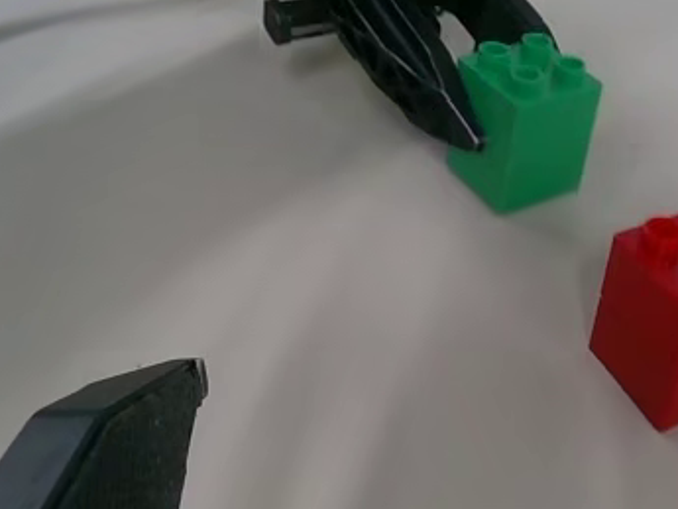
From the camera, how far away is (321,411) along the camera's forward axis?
0.617 ft

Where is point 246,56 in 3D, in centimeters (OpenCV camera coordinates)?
(-3.5, -7.7, 31.5)

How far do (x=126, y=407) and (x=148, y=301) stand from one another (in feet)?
0.455

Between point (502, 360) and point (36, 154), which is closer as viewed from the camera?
point (502, 360)

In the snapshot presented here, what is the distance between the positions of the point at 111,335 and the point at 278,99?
4.64 inches

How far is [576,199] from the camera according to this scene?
0.800ft

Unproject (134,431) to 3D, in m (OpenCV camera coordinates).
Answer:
(-0.021, 0.018, 0.082)

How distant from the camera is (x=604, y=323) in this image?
7.21 inches

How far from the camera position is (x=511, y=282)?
217 millimetres

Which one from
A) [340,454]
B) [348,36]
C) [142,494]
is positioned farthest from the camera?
[348,36]

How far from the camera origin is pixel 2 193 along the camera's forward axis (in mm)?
257

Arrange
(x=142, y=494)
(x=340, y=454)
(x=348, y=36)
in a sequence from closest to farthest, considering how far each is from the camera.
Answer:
1. (x=142, y=494)
2. (x=340, y=454)
3. (x=348, y=36)

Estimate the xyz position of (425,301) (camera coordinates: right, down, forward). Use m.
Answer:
(0.024, 0.013, 0.213)

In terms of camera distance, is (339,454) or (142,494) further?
(339,454)

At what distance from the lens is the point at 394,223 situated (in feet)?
0.781

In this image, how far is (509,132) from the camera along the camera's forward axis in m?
0.218

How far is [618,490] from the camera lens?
0.542 feet

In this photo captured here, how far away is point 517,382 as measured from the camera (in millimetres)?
191

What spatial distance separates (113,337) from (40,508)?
5.84 inches

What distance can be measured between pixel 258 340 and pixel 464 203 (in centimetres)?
8.1

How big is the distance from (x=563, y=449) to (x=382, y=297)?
0.066m

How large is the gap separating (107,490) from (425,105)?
0.186 m
